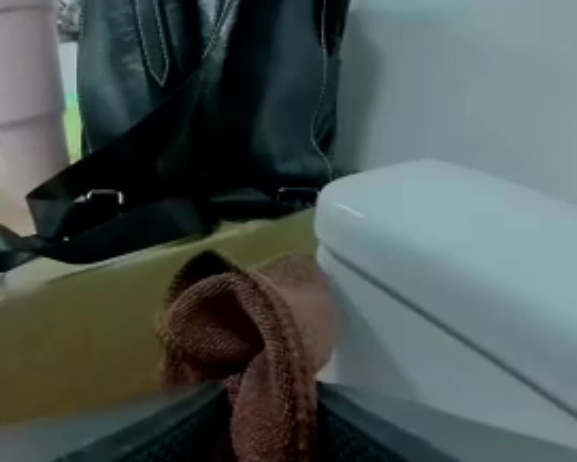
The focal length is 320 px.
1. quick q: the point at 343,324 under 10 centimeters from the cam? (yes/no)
no
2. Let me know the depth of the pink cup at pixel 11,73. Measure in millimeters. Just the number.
231
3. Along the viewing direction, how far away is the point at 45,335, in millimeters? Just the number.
190
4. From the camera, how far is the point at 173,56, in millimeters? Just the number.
213
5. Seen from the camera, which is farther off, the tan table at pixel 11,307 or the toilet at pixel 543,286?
tan table
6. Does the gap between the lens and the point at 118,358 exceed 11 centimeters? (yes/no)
yes
